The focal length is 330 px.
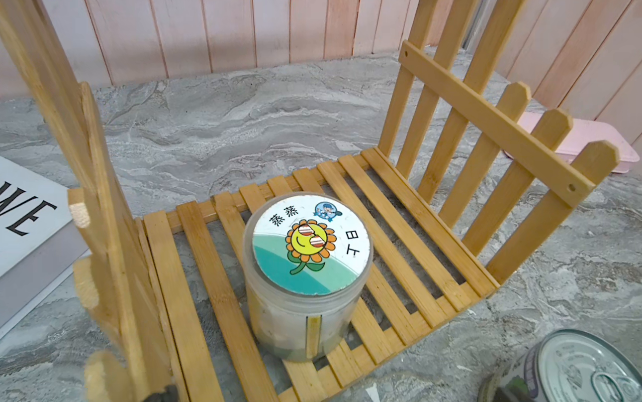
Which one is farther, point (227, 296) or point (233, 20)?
point (233, 20)

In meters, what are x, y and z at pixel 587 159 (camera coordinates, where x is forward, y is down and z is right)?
(0.217, -0.026, 0.178)

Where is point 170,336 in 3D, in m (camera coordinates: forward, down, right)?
(0.248, 0.094, -0.110)

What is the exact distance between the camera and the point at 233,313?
0.261m

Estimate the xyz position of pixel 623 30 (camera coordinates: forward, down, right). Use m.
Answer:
(0.520, -0.254, 0.482)

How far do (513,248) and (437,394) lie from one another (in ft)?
0.432

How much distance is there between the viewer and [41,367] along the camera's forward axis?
246mm

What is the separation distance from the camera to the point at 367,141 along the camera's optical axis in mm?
457

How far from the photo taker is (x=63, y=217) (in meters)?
0.278

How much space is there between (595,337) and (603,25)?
0.559 m

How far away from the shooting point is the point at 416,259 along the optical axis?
0.315 metres

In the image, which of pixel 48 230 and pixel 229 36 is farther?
pixel 229 36

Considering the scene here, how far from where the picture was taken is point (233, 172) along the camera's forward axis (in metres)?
0.392

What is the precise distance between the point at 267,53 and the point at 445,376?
51.8cm

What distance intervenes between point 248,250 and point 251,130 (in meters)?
0.273

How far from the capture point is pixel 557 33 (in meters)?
0.599

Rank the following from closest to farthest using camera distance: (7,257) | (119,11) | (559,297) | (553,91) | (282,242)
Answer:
(282,242), (7,257), (559,297), (119,11), (553,91)

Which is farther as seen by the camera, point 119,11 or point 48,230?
point 119,11

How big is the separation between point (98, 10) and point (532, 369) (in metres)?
0.588

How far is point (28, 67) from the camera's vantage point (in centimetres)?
12.3

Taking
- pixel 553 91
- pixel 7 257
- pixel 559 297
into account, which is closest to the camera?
pixel 7 257

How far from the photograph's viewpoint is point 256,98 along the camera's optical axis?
1.610 feet

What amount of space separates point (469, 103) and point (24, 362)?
0.389 metres
